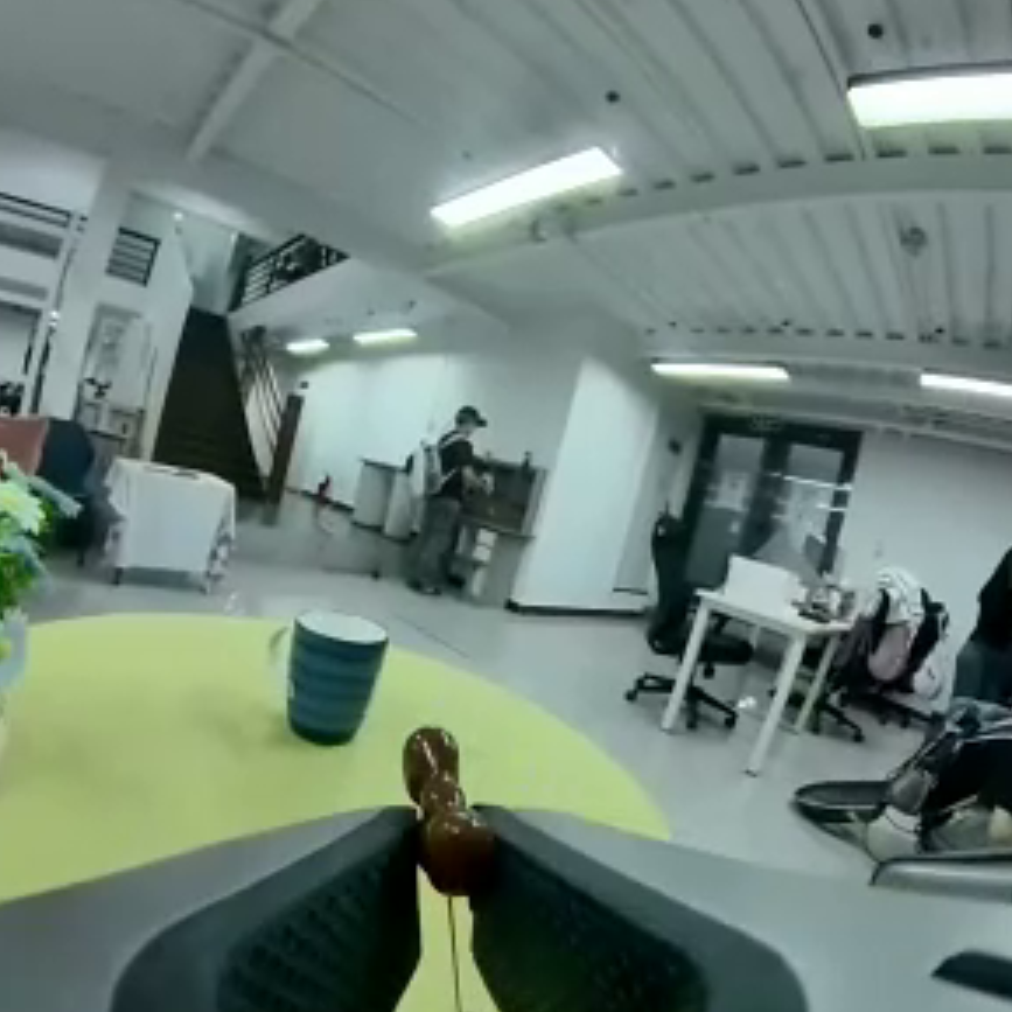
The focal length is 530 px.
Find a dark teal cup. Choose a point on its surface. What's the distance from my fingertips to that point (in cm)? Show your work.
Where the fingertips would meet: at (475, 798), depth ≈ 11.0 cm
Dark teal cup: at (334, 677), depth ≈ 40.8 cm
Forward = object depth - fingertip depth = 40.8 - 11.0 = 29.8 cm
Right of the fingertips ≈ -9.0 cm
Down from the fingertips ≈ 4.4 cm
Distance = √(forward² + right² + down²) = √(29.8² + (-9.0)² + 4.4²) = 31.4 cm
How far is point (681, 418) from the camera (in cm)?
553.6
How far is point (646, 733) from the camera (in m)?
2.780
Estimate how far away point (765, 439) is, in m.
5.076
